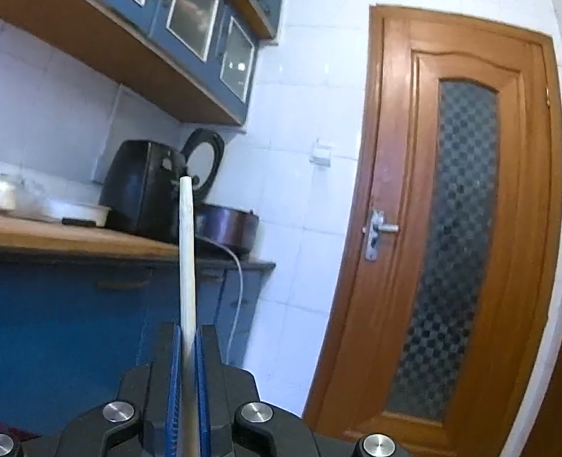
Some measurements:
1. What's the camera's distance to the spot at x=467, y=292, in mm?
1319 mm
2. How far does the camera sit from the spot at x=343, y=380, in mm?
1380 mm
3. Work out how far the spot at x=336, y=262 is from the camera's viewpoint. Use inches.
58 in
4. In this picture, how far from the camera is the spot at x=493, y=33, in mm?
1351 mm
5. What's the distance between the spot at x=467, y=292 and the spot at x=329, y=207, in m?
0.62 m
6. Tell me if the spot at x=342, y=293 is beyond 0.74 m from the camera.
yes
